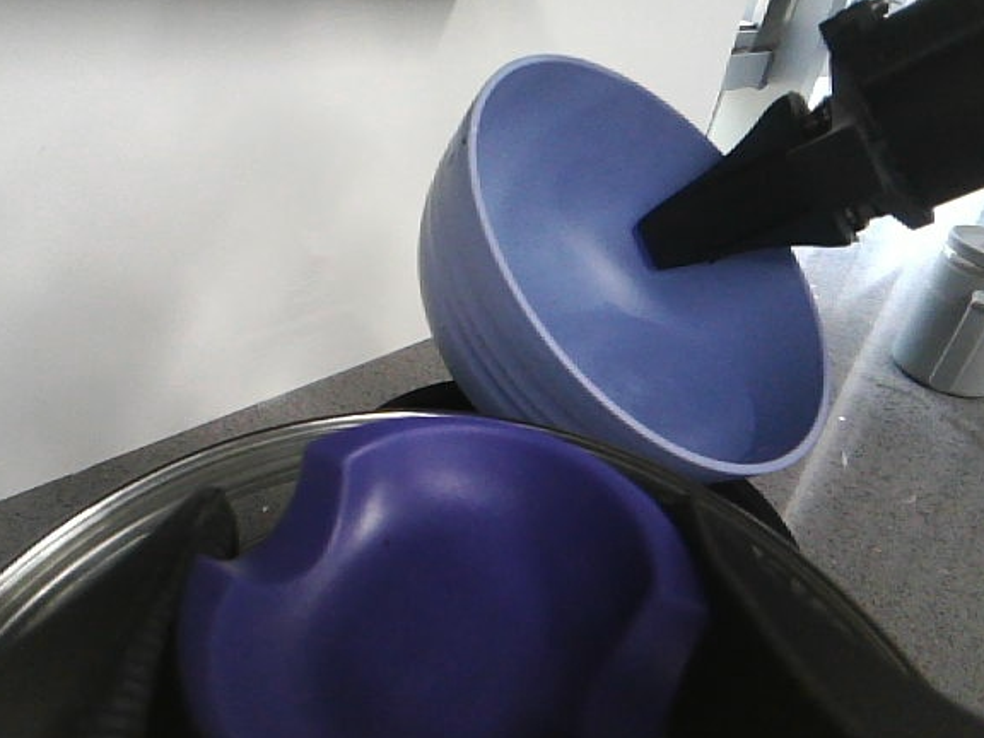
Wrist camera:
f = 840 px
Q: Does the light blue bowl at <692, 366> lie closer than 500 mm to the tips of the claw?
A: yes
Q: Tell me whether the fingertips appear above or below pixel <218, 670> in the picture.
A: above
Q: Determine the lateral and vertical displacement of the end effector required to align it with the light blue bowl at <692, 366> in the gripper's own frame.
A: 90 mm right, 49 mm down
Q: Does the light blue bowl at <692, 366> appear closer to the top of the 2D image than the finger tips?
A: yes
